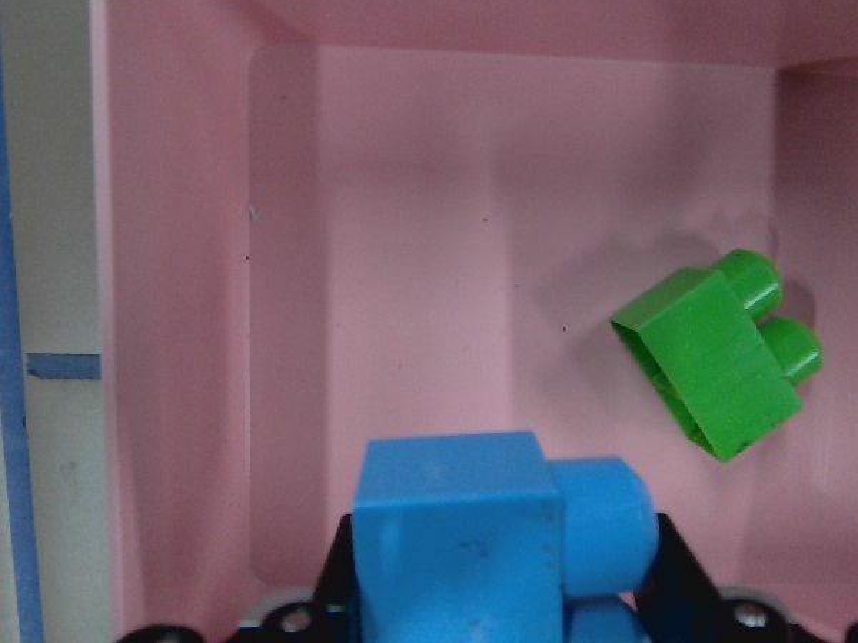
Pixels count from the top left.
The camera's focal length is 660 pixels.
Q: Would the green block at [725, 372] have to move left to line up with the gripper? Answer in JSON.
A: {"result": true}
Q: Versus the light-blue block at [455, 513], is the green block at [725, 372] further right or further left in the image? Answer in JSON.
A: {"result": "right"}
Q: Is the green block at [725, 372] closer to the camera than the light-blue block at [455, 513]? Answer closer if so, farther if not. Answer in JSON.
A: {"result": "farther"}
Q: In the camera frame, which vertical direction should the end effector take to reach the green block at [725, 372]: down or up? Answer in JSON.
A: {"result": "up"}
Q: Determine whether the green block at [725, 372] is down or up from the light-blue block at [455, 513] in the image. Answer in JSON.
A: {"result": "up"}
